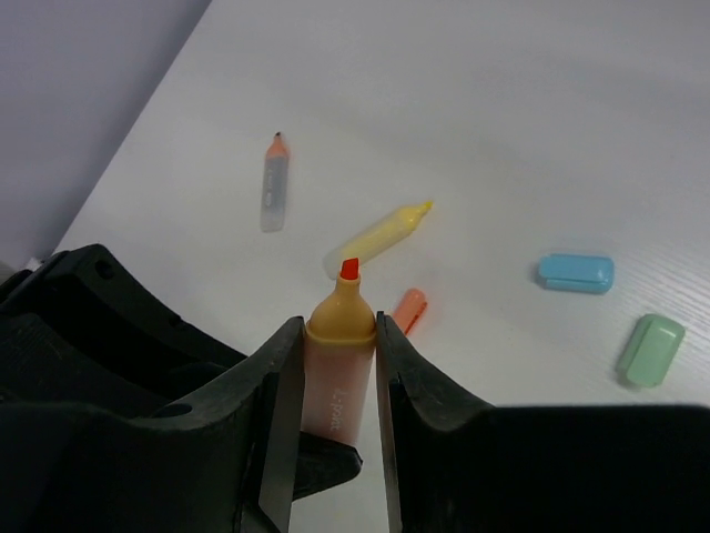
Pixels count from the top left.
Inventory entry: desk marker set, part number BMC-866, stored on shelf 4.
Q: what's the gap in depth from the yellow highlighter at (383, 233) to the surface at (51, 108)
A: about 6.0 inches
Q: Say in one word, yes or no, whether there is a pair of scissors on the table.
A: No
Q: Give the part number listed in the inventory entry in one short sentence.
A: The part number is BMC-866.
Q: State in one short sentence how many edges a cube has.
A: A cube has 12 edges.
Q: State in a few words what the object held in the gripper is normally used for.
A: Marking or highlighting text
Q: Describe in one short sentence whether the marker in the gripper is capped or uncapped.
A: The marker in the gripper is uncapped.
